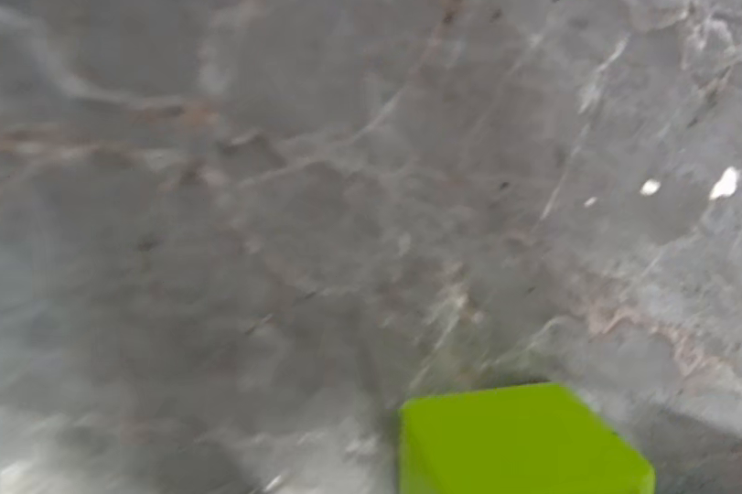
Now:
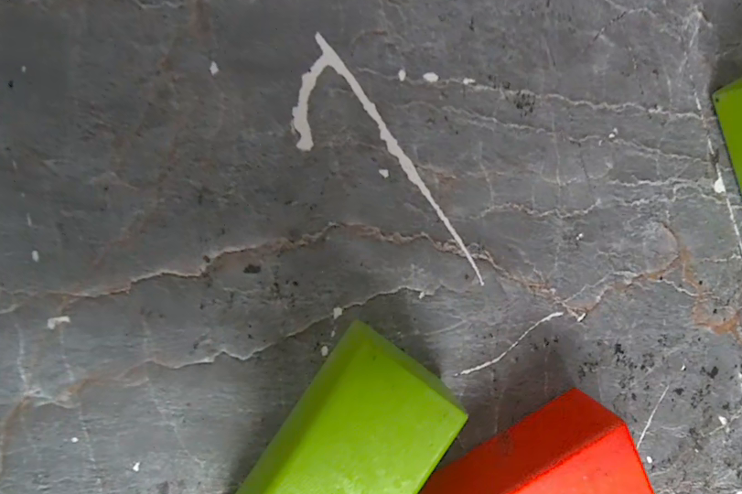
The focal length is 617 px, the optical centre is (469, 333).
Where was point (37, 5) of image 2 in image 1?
out of view
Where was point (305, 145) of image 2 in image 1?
out of view
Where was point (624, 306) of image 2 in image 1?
out of view
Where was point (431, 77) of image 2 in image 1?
out of view
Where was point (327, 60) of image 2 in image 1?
out of view
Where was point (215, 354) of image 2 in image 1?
out of view
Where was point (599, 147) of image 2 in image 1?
out of view
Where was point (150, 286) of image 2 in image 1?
out of view
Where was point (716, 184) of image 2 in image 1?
out of view
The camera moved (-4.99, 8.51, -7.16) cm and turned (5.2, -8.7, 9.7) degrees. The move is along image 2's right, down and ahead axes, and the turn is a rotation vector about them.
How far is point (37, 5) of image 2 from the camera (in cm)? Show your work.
Match in image 1: out of view, so can't triangulate
Depth by eye ≈ 13.0 cm
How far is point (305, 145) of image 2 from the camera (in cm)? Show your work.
Match in image 1: out of view, so can't triangulate
Depth by eye ≈ 14.9 cm
